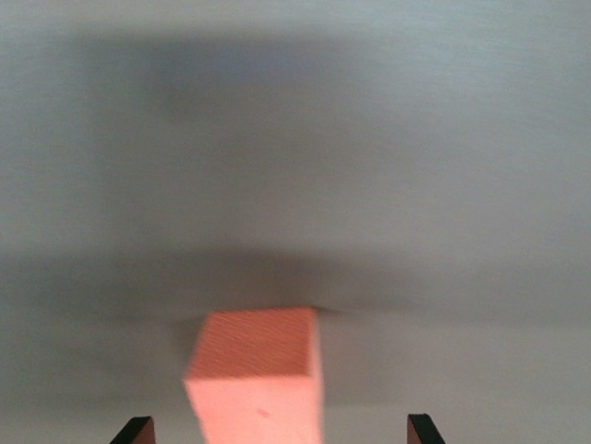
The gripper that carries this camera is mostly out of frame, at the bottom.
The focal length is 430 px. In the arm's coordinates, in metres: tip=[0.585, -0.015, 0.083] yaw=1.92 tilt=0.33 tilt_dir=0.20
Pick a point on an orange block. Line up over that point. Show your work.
Orange block: pixel (255, 371)
Where the gripper would land: (295, 320)
Offset right in the image: about -0.017 m
Offset up in the image: about -0.008 m
Image right, in the arm's axes = (cos(yaw), sin(yaw)) = (cos(1.92), sin(1.92)) = (-0.342, 0.940)
Image up, in the arm's axes = (-sin(yaw), cos(yaw)) = (-0.940, -0.342)
Move = offset right * image right + offset up * image up = -0.017 * (-0.342, 0.940) + (-0.008) * (-0.940, -0.342) = (0.013, -0.013) m
Target = tip + move = (0.585, -0.015) + (0.013, -0.013) = (0.598, -0.028) m
Distance to move = sqrt(0.013^2 + (-0.013)^2) = 0.018 m
Already lined up (within 0.02 m)? 0.018 < 0.02, so yes
